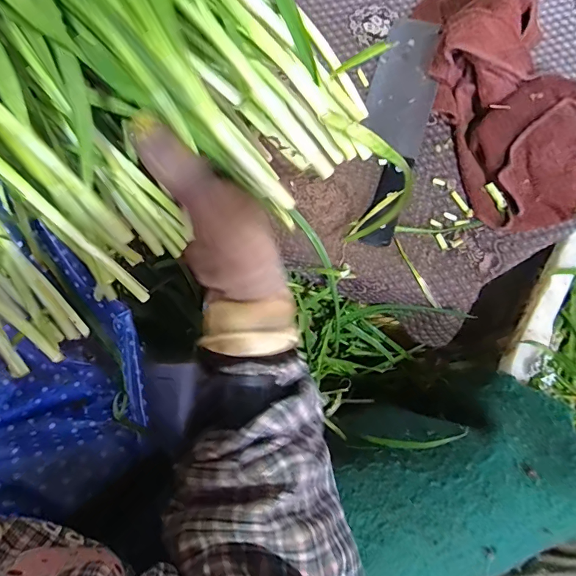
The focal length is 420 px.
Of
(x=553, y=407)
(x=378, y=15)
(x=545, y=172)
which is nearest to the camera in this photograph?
(x=553, y=407)

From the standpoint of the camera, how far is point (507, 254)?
430 mm

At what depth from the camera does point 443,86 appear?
1.471 feet

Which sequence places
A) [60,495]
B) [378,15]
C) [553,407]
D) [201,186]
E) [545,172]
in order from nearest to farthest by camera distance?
1. [201,186]
2. [60,495]
3. [553,407]
4. [545,172]
5. [378,15]

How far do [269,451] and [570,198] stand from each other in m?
0.380

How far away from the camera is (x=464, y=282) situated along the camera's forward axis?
42.3 centimetres

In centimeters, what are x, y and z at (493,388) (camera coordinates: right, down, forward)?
(20.1, 9.9, 41.2)

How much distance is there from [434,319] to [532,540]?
0.216 metres

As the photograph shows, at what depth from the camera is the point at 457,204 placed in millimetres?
437

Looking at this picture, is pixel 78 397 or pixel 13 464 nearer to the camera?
pixel 13 464

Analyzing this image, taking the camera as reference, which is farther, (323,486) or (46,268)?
(46,268)

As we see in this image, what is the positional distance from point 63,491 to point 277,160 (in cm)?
35.2

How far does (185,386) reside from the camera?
0.895 ft

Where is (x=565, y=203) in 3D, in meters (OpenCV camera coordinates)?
(0.273, -0.082, 0.421)

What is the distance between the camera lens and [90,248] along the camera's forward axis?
209 mm

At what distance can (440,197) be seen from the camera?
44.0cm

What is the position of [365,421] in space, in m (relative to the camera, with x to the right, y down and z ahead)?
(0.081, 0.139, 0.434)

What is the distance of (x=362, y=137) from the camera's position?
20.1cm

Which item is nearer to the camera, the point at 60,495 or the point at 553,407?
the point at 60,495

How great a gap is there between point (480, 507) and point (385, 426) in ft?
0.366

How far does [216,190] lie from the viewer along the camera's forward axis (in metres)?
0.239

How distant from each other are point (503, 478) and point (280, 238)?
0.938ft

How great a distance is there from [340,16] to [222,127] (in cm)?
37.2
